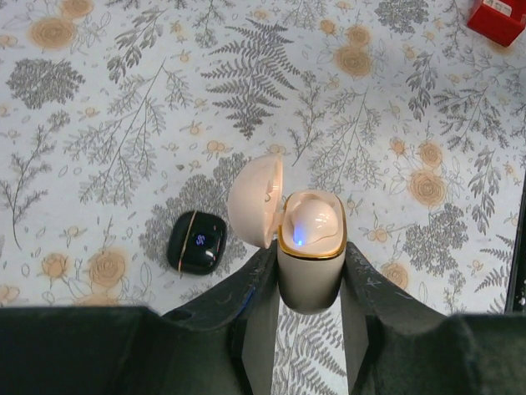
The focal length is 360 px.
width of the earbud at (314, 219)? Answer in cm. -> My estimate is 1.4 centimetres.
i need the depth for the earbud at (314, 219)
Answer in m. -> 0.113 metres.
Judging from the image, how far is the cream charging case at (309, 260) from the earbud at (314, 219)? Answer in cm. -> It comes to 1.3 centimetres.
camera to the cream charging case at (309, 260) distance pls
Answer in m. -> It's roughly 0.108 metres from the lens.
